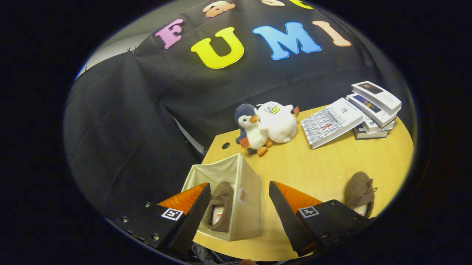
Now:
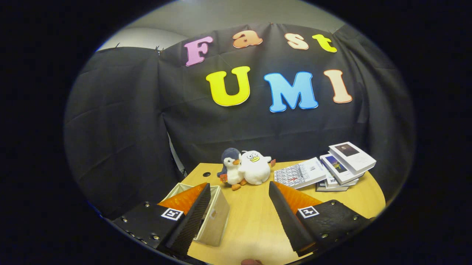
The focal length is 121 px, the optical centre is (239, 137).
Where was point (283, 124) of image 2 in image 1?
[292, 70]
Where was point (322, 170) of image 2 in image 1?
[356, 111]
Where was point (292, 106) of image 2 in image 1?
[296, 52]
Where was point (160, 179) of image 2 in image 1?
[182, 166]
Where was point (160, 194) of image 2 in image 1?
hidden
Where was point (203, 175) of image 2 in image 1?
[222, 147]
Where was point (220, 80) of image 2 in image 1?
[207, 46]
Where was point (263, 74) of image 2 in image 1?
[250, 29]
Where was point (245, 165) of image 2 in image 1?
[266, 121]
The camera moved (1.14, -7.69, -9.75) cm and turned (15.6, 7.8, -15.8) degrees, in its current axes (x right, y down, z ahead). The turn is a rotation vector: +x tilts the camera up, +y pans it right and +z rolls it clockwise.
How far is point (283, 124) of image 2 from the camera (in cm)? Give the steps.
Same point in image 1: (292, 70)
Lens distortion: too large to triangulate
Estimated depth ≈ 77.3 cm
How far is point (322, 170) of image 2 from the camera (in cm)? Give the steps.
Same point in image 1: (356, 111)
Lens distortion: too large to triangulate
Estimated depth ≈ 41.6 cm
